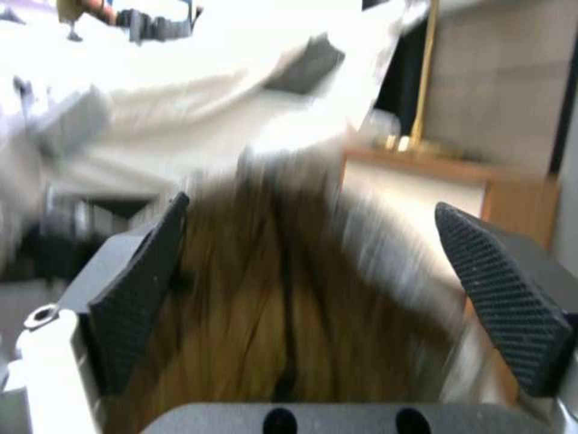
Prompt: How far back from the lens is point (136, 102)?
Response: 545mm.

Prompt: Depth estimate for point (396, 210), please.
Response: 658mm.

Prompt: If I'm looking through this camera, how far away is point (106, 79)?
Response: 511mm.

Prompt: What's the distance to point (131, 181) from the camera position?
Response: 593mm.

